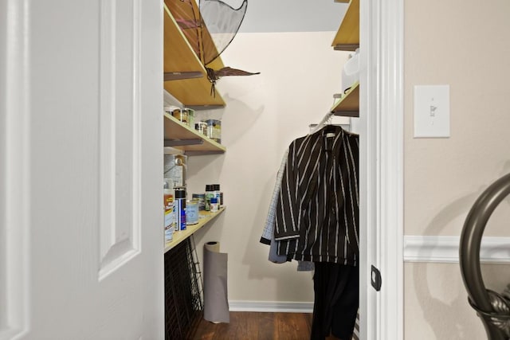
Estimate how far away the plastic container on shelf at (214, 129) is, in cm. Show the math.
Opposite edges: (216, 119), (216, 142)
True size ≈ 16.7 cm
Size in the image = 142 - 119 = 23 px
Focal length ≈ 270 px
Distance = focal length * true size / size in the image = 270 * 16.7 / 23 = 196.0 cm
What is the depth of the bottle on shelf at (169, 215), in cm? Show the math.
Opposite edges: (169, 179), (168, 242)
True size ≈ 23.0 cm
Size in the image = sqrt((169 - 168)^2 + (242 - 179)^2) = 63 px
Distance = focal length * true size / size in the image = 270 * 23.0 / 63 = 98.6 cm
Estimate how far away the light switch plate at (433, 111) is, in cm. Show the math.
Opposite edges: (431, 85), (431, 137)
True size ≈ 12.2 cm
Size in the image = 137 - 85 = 52 px
Distance = focal length * true size / size in the image = 270 * 12.2 / 52 = 63.3 cm
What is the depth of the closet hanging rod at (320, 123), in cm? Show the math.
Opposite edges: (332, 111), (311, 133)
True size ≈ 18.3 cm
Size in the image = sqrt((332 - 311)^2 + (133 - 111)^2) = 30 px
Distance = focal length * true size / size in the image = 270 * 18.3 / 30 = 164.7 cm
